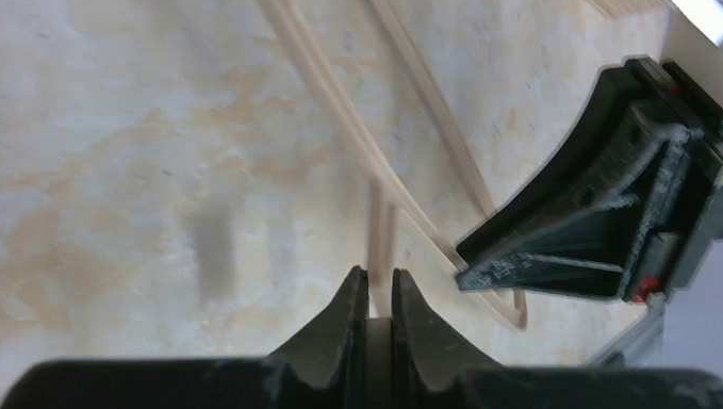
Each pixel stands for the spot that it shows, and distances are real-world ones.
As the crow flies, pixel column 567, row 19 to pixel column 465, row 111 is seven inches.
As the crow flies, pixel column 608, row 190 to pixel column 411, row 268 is six inches.
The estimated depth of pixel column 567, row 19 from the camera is sixteen inches.
